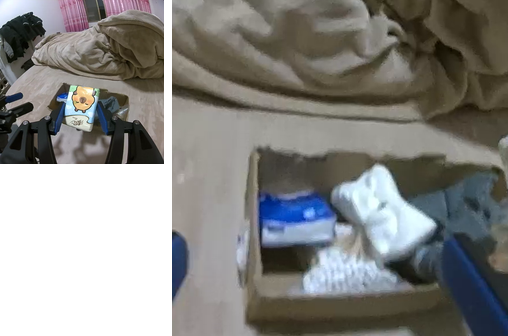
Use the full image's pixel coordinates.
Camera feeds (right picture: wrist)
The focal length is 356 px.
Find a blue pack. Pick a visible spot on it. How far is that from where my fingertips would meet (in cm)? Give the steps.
Where the fingertips would meet: pixel (310, 236), depth: about 13.1 cm
Blue pack: pixel (293, 224), depth: about 24.5 cm
Forward = object depth - fingertip depth = 24.5 - 13.1 = 11.4 cm
Right of the fingertips: about -1.2 cm
Down from the fingertips: about 2.2 cm
Distance = sqrt(forward^2 + right^2 + down^2) = sqrt(11.4^2 + (-1.2)^2 + 2.2^2) = 11.7 cm
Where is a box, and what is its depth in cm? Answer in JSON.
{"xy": [344, 303], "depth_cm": 21.7}
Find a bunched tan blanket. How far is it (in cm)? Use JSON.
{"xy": [256, 0], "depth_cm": 38.2}
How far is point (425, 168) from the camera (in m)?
0.319
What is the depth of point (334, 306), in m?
0.217
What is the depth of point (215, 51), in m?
0.404
